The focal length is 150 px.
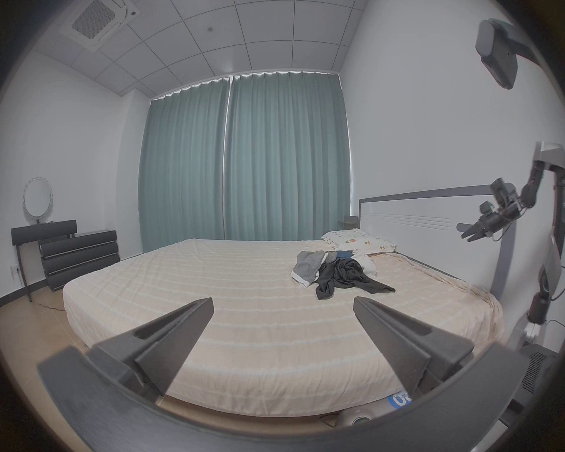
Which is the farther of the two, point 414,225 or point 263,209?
point 263,209

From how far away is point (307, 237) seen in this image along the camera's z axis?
2.010m

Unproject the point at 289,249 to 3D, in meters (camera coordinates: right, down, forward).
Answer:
(0.069, 0.203, 1.304)

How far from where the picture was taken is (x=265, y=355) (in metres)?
0.296

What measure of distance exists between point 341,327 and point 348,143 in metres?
2.178

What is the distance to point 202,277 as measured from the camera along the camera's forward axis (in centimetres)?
70.6

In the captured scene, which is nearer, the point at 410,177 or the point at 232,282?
the point at 232,282

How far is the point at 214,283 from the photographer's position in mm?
660

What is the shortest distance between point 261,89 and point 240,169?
4.308ft

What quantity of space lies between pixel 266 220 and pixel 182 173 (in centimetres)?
145.8

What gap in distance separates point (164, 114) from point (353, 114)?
9.764 feet

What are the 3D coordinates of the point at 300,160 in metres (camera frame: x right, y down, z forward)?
(0.243, -0.857, 1.897)

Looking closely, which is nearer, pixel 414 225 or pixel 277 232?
pixel 414 225

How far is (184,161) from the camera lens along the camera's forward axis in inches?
75.84

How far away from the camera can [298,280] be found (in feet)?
2.222

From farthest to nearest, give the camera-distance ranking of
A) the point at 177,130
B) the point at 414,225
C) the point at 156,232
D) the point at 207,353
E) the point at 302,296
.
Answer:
the point at 156,232
the point at 177,130
the point at 414,225
the point at 302,296
the point at 207,353

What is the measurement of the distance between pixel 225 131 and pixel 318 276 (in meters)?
2.168

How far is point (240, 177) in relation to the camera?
76.34 inches

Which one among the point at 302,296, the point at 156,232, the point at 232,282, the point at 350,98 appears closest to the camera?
the point at 302,296

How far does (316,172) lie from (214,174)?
1.376m

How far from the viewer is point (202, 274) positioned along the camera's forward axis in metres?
0.752

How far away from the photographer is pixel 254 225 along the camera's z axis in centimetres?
200.7

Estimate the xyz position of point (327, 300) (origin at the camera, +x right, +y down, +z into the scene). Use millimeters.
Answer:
(175, 283, 533)
